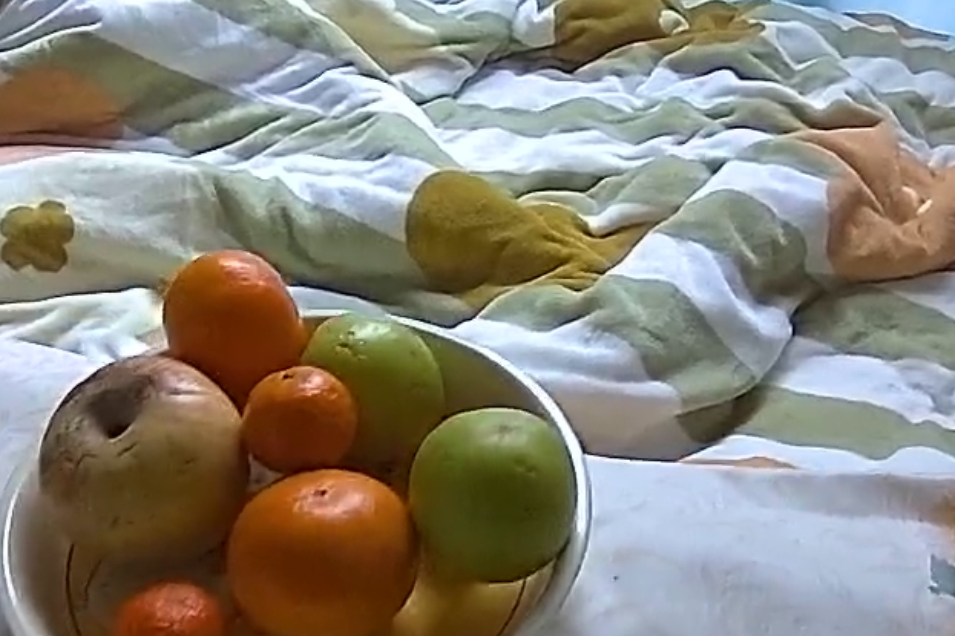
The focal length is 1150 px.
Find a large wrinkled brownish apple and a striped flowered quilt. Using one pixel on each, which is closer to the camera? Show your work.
Large wrinkled brownish apple: at (143, 457), depth ≈ 34.4 cm
Striped flowered quilt: at (546, 127), depth ≈ 98.1 cm
Compare the depths: 34.4 < 98.1
Closer: large wrinkled brownish apple
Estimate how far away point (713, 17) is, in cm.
112.1
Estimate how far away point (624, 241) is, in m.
0.83
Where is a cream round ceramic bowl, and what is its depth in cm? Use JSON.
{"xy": [51, 633], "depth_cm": 34.6}
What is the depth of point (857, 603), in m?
0.36
